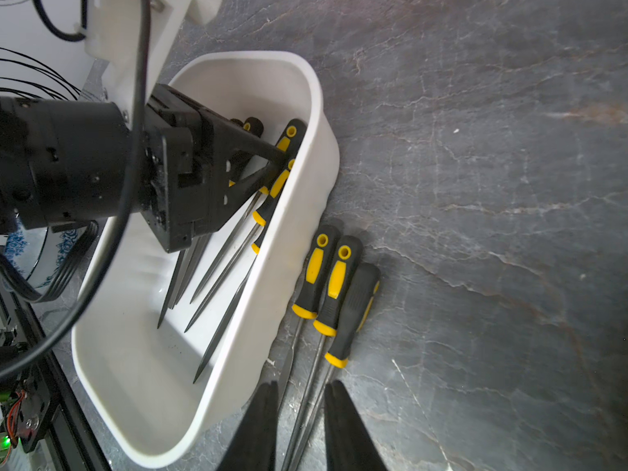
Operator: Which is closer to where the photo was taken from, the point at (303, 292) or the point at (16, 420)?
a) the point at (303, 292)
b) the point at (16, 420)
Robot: a
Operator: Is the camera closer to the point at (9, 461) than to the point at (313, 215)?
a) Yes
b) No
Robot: b
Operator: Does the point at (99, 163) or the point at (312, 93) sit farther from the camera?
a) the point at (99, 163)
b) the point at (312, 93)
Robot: b
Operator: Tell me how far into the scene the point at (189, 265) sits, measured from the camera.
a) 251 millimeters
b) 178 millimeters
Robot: a
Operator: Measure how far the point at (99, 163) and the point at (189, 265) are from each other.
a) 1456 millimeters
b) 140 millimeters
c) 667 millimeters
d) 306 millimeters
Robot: b
